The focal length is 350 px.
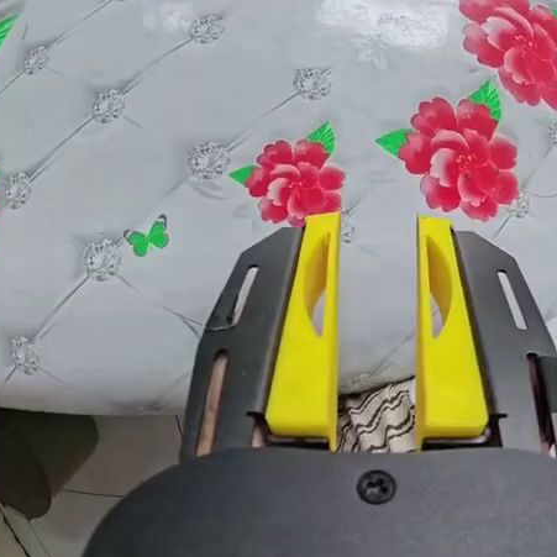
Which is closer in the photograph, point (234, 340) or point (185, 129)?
point (234, 340)

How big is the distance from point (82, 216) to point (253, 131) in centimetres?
15.1

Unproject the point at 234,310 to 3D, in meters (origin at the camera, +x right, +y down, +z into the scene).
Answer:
(-0.012, 0.008, 0.092)

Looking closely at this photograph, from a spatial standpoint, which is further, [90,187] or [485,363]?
[90,187]

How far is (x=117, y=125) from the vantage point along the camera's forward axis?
0.846 ft

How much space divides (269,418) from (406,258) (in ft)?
0.71

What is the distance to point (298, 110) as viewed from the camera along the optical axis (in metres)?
0.26

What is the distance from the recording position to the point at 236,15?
0.843 feet

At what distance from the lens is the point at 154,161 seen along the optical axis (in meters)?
0.26

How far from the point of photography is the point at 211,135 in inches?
10.16

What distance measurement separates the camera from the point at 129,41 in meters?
0.26

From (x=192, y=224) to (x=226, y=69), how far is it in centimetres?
13.0

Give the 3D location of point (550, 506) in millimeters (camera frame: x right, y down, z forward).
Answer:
(39, 41, 39)

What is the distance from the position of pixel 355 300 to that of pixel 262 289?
175 millimetres

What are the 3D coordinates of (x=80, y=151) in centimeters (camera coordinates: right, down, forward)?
(-16.8, -9.3, 25.8)

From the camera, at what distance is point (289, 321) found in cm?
8.7

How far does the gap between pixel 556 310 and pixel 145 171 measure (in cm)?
38.1

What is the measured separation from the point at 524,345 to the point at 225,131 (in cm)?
25.2

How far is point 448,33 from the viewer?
255 millimetres

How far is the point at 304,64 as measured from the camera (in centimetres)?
25.8

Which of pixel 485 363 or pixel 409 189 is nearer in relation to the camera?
pixel 485 363
